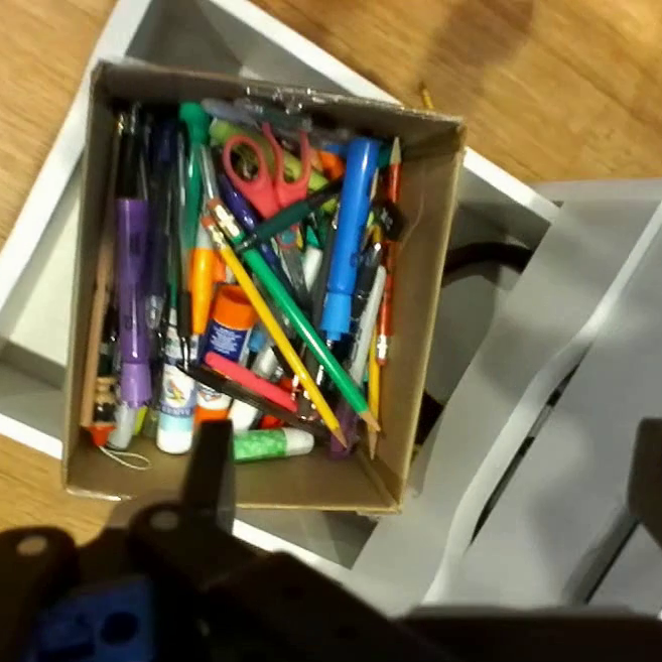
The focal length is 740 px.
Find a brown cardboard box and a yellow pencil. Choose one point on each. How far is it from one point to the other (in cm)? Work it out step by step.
Brown cardboard box: at (305, 482), depth ≈ 47.3 cm
Yellow pencil: at (207, 220), depth ≈ 43.9 cm
Gap across the image ≈ 17.2 cm
Depth gap = 47.3 − 43.9 = 3.4 cm
Distance = √(gap across the image² + depth gap²) = √(17.2² + 3.4²) = 17.5 cm
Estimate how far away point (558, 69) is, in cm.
96.1
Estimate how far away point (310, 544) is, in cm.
56.4
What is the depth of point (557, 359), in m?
0.429
